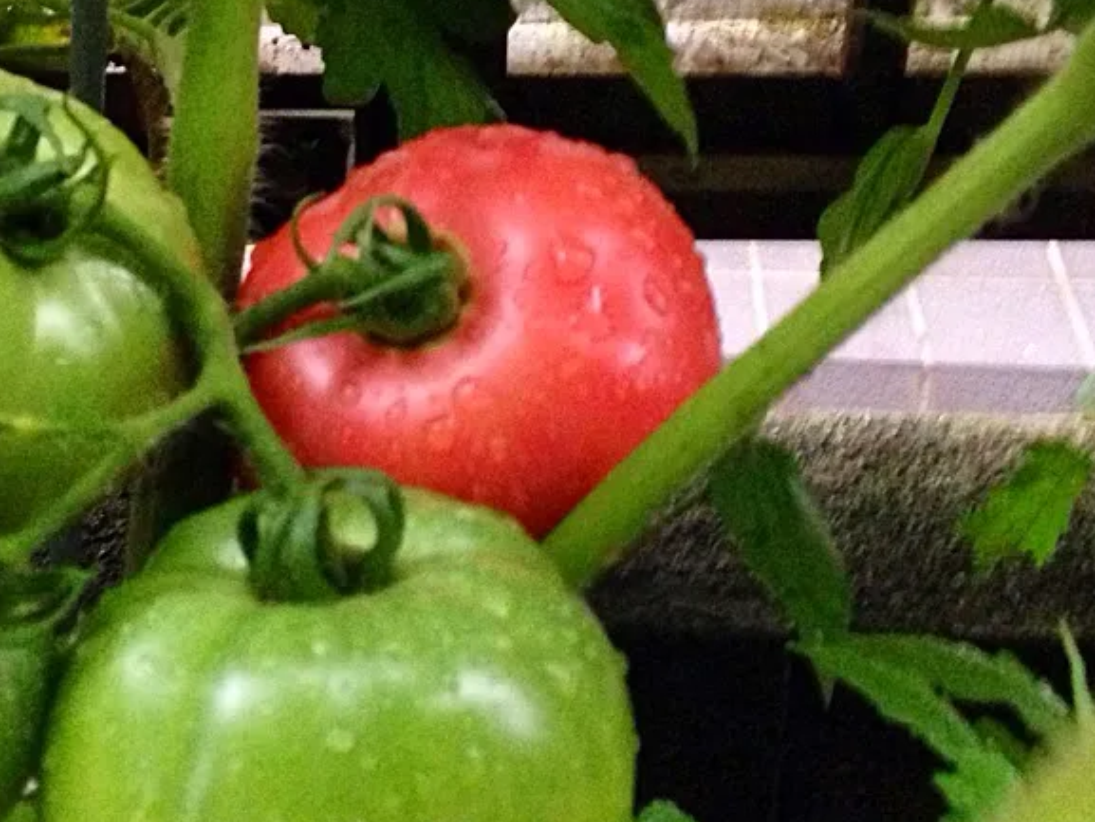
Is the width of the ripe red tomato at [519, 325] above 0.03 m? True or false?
true
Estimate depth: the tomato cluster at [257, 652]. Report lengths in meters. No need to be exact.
roughly 0.34 m
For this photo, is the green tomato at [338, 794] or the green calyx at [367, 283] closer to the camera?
the green tomato
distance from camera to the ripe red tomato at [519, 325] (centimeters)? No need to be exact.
roughly 40 cm
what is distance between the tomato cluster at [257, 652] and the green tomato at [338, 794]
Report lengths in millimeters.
roughly 20 mm
